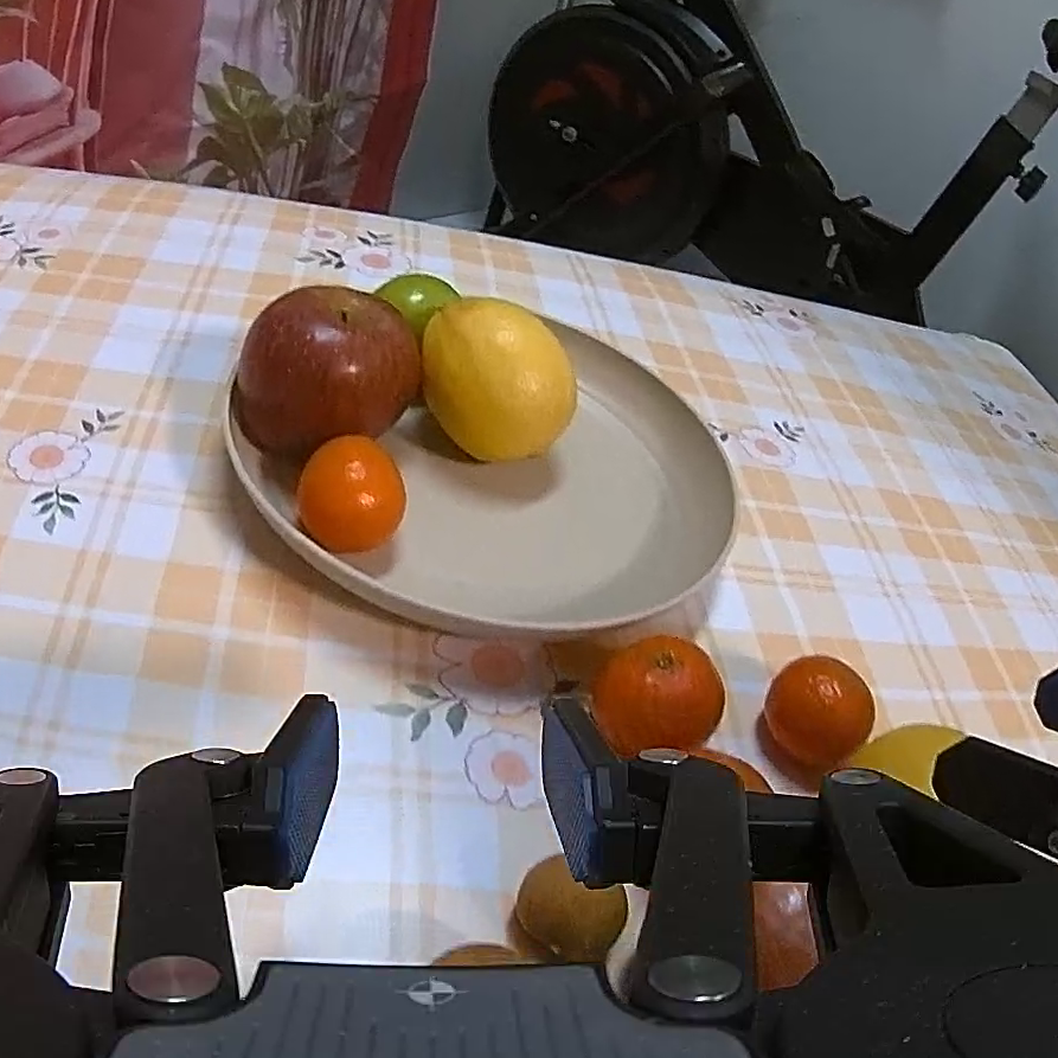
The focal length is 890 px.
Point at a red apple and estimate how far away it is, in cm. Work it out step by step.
Pixel: (329, 360)
Edge pixels: (237, 392), (415, 338)
Span in pixels = √((415 - 237)² + (392 - 338)²) = 186 px
Real span ≈ 6.5 cm
Distance = focal length × real span / span in pixels = 890 × 6.5 / 186 = 31.1 cm
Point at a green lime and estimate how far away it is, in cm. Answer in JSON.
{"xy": [435, 292], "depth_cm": 35.3}
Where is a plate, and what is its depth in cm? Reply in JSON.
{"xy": [606, 532], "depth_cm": 33.1}
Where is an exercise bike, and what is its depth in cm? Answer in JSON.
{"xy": [613, 104], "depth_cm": 132.1}
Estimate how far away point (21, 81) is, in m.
0.596
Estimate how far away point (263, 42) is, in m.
0.797
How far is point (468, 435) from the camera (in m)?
0.323
